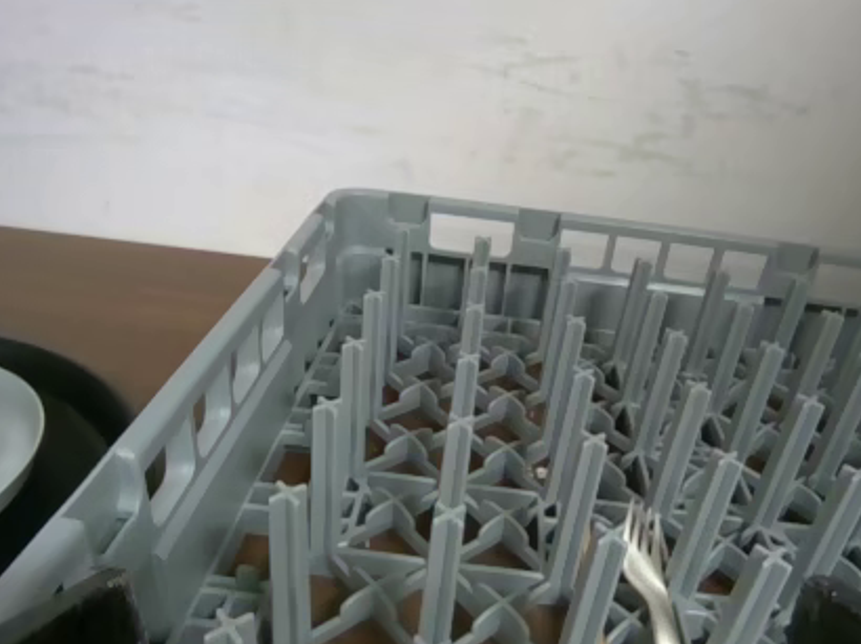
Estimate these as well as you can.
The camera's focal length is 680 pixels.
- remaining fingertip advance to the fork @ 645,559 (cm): 17.3
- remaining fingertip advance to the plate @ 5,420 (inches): 9.4
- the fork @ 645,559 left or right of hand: right
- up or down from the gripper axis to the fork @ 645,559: down
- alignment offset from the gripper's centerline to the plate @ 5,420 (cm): left 24.5, down 10.7
